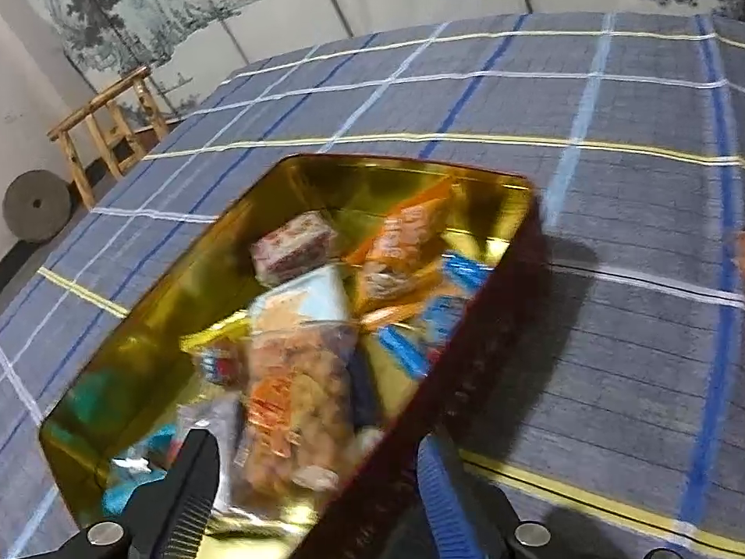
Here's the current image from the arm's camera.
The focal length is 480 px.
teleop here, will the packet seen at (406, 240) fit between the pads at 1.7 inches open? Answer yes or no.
Yes

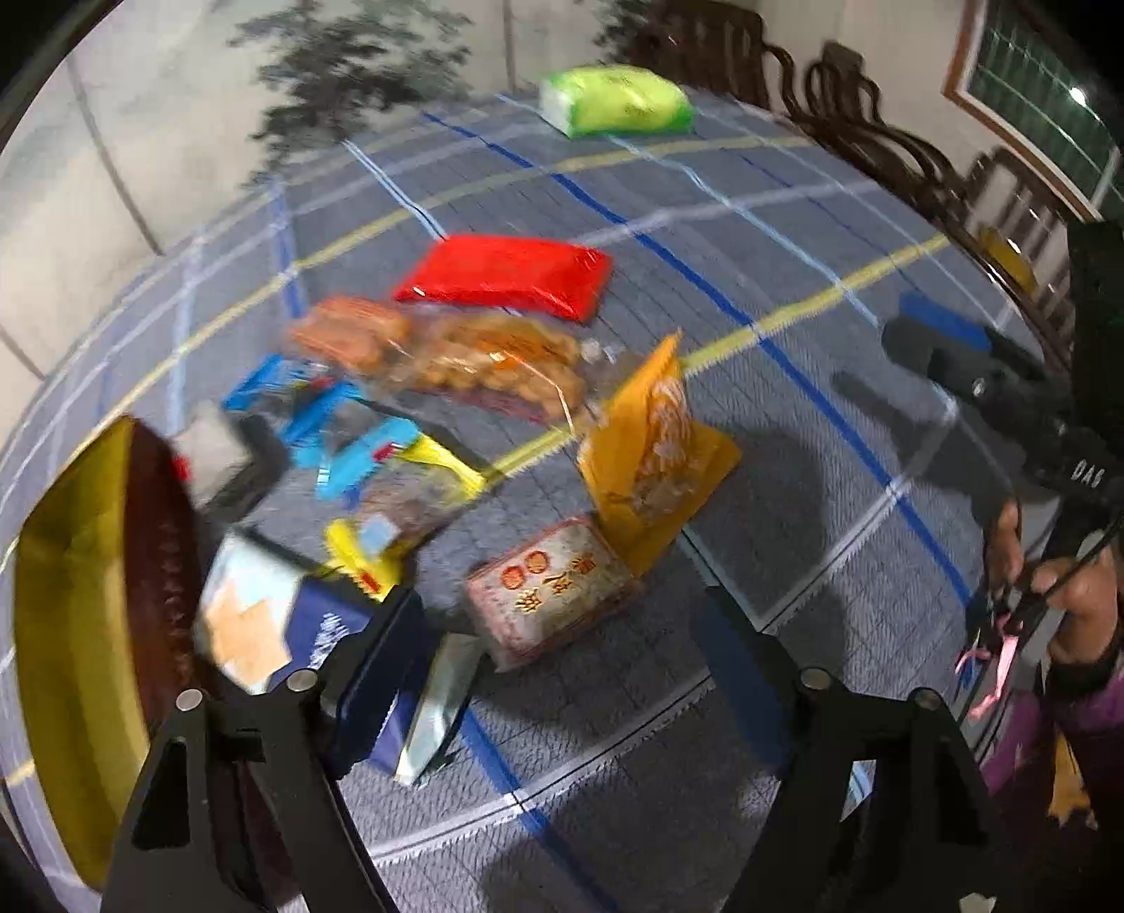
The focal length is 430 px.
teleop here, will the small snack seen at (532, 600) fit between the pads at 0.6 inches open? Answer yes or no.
No

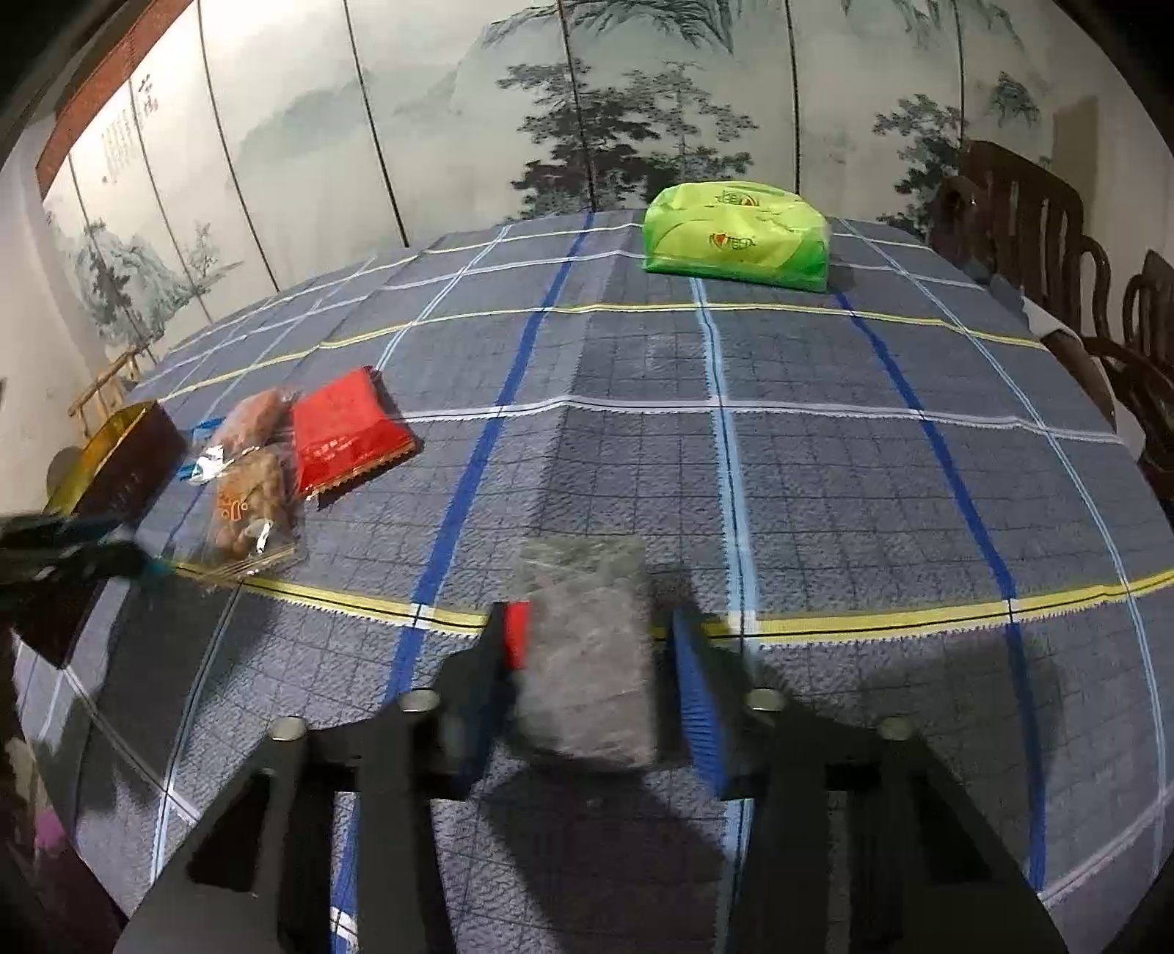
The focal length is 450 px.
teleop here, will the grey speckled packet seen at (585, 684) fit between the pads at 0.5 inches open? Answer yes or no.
No

